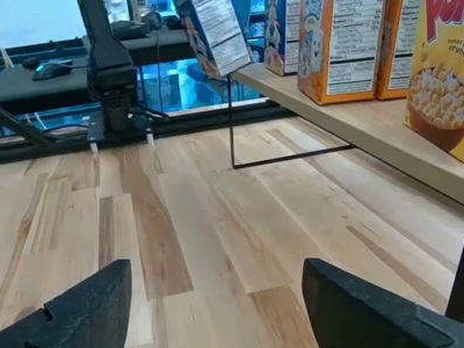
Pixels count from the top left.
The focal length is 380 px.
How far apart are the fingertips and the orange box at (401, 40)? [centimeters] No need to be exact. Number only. 25
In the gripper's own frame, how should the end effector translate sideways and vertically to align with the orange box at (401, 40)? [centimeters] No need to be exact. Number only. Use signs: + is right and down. [14, -8]
